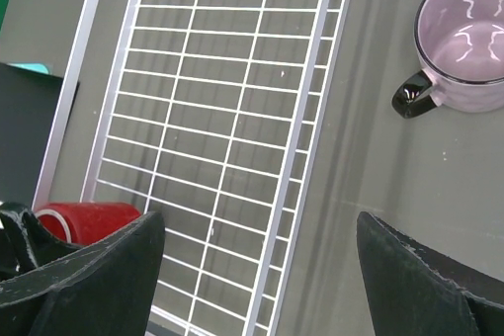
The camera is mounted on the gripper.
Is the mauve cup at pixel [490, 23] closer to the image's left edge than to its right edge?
No
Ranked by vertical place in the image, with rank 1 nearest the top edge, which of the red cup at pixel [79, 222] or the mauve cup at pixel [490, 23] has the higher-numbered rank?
The red cup
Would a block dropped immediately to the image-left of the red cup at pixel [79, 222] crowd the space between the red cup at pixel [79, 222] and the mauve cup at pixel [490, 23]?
No
